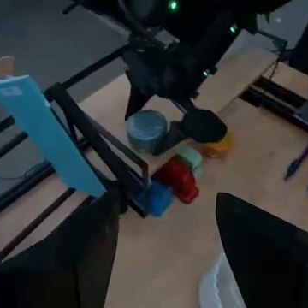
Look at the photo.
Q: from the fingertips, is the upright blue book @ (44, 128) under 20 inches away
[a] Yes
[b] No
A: [a]
